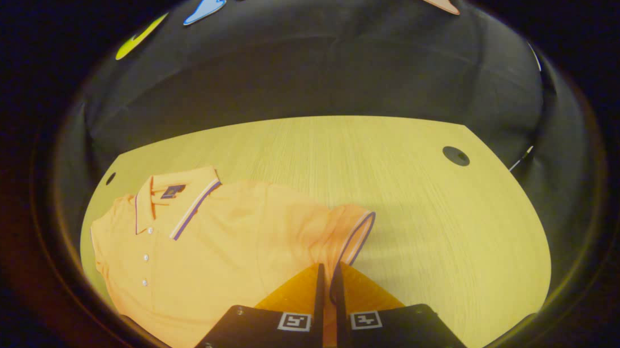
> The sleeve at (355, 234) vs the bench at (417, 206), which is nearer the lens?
the sleeve
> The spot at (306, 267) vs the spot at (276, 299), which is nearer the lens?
the spot at (276, 299)
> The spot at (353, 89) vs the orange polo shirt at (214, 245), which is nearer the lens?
the orange polo shirt at (214, 245)
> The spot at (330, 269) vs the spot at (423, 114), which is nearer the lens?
the spot at (330, 269)
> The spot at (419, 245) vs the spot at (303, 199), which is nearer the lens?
the spot at (419, 245)
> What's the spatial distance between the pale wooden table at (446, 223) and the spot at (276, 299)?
About 16.7 cm.
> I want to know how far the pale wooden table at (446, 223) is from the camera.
I'd say 13.5 cm.
